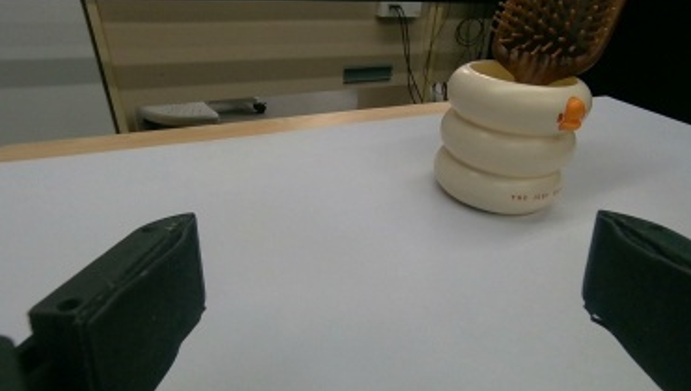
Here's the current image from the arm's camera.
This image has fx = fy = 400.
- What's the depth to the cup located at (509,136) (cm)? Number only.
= 28.3
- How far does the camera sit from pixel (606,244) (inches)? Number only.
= 3.2
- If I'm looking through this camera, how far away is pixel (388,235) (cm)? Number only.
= 28.5
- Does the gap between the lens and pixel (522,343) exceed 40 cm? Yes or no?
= No.
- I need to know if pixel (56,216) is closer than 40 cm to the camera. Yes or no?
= Yes.
